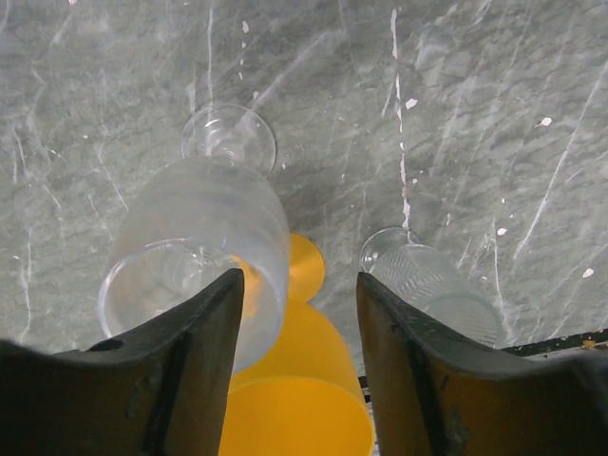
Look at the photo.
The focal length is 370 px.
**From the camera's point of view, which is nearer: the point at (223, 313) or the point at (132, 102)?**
It's the point at (223, 313).

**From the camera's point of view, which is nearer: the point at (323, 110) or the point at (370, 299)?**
It's the point at (370, 299).

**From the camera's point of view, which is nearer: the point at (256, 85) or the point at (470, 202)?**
It's the point at (256, 85).

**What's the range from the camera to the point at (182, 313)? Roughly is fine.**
I'd say 10 cm.

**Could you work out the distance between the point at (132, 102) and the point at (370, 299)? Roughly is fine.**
Approximately 23 cm.

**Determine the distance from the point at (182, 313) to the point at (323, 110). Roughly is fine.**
That's roughly 21 cm.

